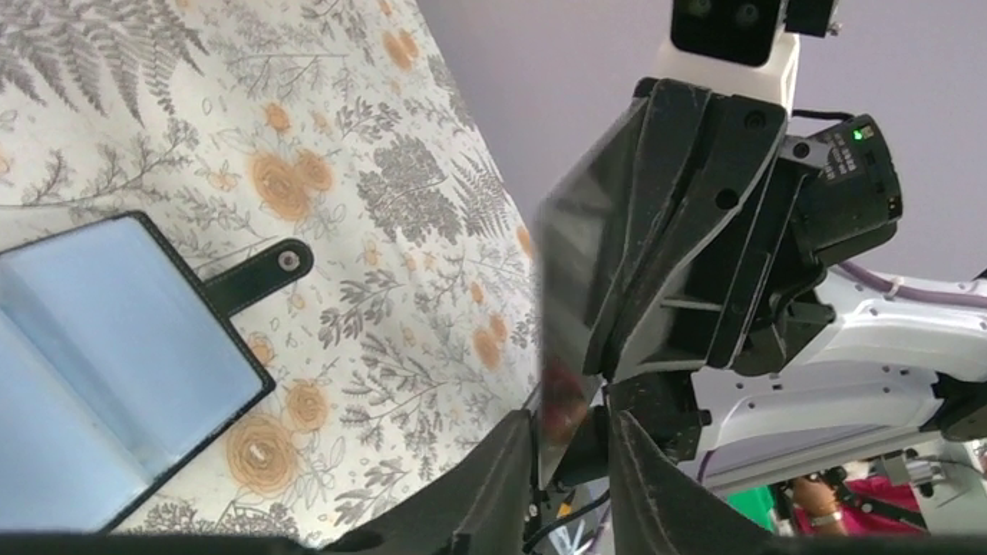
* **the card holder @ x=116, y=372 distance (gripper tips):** 20.3cm
